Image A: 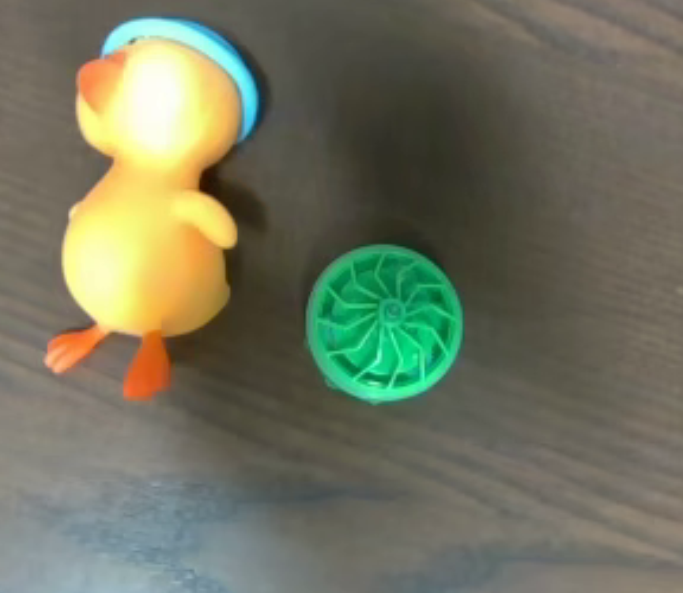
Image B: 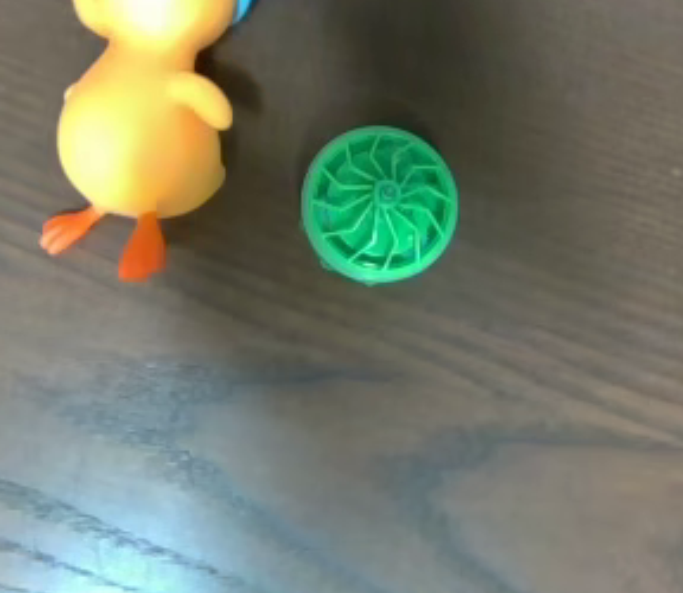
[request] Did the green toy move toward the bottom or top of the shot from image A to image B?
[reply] Top.
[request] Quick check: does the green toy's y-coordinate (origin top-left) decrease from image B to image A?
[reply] No.
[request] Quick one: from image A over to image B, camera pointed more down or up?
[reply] Down.
